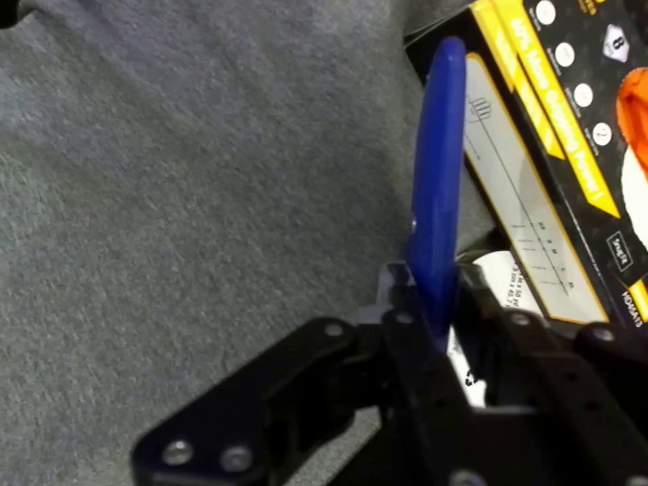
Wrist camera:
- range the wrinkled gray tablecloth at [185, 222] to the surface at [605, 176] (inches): 8.5
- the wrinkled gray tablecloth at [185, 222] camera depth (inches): 10.8
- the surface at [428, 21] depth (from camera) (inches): 11.2
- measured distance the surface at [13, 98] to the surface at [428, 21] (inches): 8.8
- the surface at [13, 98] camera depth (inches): 9.9
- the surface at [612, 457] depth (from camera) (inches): 2.8
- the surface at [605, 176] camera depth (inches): 9.3
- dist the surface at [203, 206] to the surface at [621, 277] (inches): 8.7
